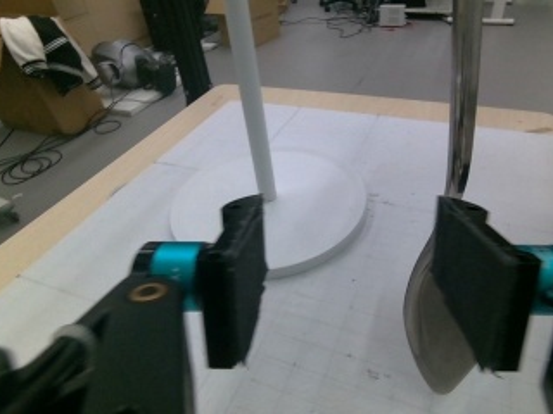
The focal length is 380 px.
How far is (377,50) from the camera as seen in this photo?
2.755 meters

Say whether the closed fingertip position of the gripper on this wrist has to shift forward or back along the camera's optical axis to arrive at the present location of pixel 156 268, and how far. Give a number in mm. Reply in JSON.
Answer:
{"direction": "back", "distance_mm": 28}

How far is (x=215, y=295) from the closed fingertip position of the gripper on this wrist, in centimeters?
4.7

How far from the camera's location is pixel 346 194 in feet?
1.295

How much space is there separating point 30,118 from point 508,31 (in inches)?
133.23

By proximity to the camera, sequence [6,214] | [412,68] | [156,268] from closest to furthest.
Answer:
[156,268] → [6,214] → [412,68]

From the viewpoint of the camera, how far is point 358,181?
0.411m

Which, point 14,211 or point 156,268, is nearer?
point 156,268

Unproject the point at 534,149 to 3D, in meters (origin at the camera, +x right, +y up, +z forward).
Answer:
(0.324, 0.073, 0.439)

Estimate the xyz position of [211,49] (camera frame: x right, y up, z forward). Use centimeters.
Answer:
(-51.8, 128.8, 311.1)

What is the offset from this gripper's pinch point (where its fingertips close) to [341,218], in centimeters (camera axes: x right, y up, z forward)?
(4.4, -0.4, 25.5)

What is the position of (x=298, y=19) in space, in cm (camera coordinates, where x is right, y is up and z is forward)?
(21.5, 180.7, 359.8)

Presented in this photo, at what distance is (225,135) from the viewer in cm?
55.2

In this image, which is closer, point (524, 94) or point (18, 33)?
point (18, 33)

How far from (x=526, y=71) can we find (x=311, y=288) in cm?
259.8

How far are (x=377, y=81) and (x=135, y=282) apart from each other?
2451mm

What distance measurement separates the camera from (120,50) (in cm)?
241.5

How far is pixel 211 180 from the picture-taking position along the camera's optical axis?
446 millimetres

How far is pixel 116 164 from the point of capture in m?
0.540

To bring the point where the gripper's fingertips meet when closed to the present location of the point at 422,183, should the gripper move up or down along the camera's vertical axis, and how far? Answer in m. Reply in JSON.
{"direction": "up", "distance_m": 0.034}

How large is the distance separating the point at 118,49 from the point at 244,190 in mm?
2417

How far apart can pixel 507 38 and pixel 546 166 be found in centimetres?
300.6

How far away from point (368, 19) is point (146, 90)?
2180 mm

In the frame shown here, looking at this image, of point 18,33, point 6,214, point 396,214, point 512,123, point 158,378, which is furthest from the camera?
point 18,33

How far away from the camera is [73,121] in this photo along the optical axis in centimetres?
210.3

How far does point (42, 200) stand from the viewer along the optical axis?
65.70 inches

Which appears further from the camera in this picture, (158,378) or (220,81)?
(220,81)
